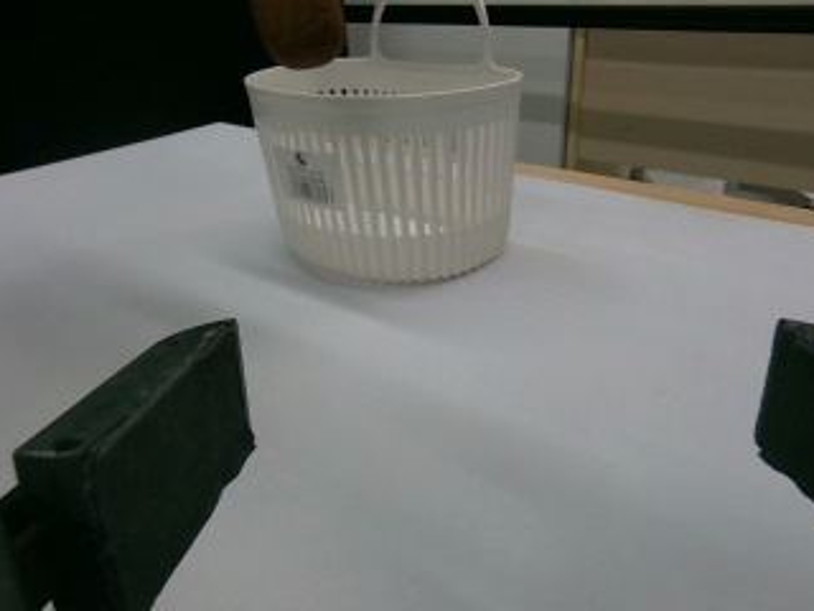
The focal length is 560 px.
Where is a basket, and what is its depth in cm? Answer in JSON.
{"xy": [387, 133], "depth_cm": 26.1}
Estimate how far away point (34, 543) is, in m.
0.055
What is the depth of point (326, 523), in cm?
17.5
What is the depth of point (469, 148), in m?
0.278
